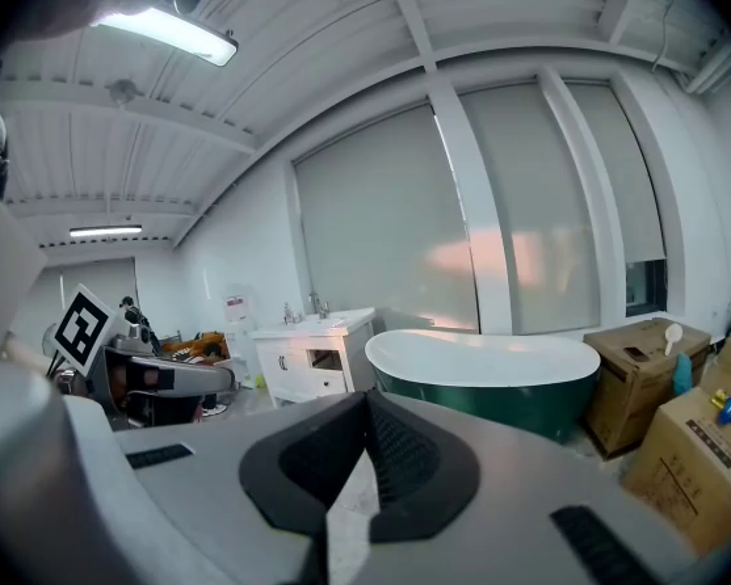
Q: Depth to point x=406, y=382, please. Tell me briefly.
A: Point x=406, y=382 is at a depth of 78.9 centimetres.
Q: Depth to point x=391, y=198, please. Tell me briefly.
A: Point x=391, y=198 is at a depth of 158.9 centimetres.
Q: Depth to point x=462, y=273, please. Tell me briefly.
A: Point x=462, y=273 is at a depth of 141.4 centimetres.
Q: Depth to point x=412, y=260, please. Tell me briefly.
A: Point x=412, y=260 is at a depth of 157.5 centimetres.
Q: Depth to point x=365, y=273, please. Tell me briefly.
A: Point x=365, y=273 is at a depth of 177.7 centimetres.
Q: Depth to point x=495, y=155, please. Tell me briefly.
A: Point x=495, y=155 is at a depth of 117.4 centimetres.
